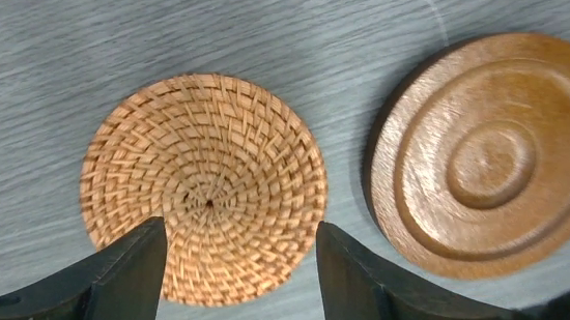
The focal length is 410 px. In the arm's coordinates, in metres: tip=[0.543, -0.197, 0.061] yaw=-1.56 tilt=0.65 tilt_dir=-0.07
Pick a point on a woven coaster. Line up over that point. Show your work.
Woven coaster: pixel (205, 152)
Where the gripper would land: (236, 204)
Gap right in the picture: about -0.013 m
Gap up in the picture: about 0.023 m
Picture right, in the arm's axes = (cos(yaw), sin(yaw)) = (cos(-1.56), sin(-1.56)) = (0.011, -1.000)
Picture up, in the arm's axes = (-sin(yaw), cos(yaw)) = (1.000, 0.011)
Move = gap right * picture right + gap up * picture up = -0.013 * (0.011, -1.000) + 0.023 * (1.000, 0.011) = (0.023, 0.013) m
Goal = tip + move = (0.543, -0.197) + (0.023, 0.013) = (0.566, -0.184) m
Length of the move = sqrt(0.023^2 + 0.013^2) = 0.026 m
Lined up before moving (within 0.02 m)? 0.026 >= 0.02, so no
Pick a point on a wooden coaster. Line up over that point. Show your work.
Wooden coaster: pixel (469, 171)
Where the gripper would land: (236, 204)
Gap right in the picture: about 0.102 m
Gap up in the picture: about 0.015 m
Picture right, in the arm's axes = (cos(yaw), sin(yaw)) = (cos(-1.56), sin(-1.56)) = (0.011, -1.000)
Picture up, in the arm's axes = (-sin(yaw), cos(yaw)) = (1.000, 0.011)
Move = gap right * picture right + gap up * picture up = 0.102 * (0.011, -1.000) + 0.015 * (1.000, 0.011) = (0.016, -0.102) m
Goal = tip + move = (0.543, -0.197) + (0.016, -0.102) = (0.559, -0.299) m
Length of the move = sqrt(0.016^2 + (-0.102)^2) = 0.103 m
Lined up before moving (within 0.02 m)? 0.103 >= 0.02, so no
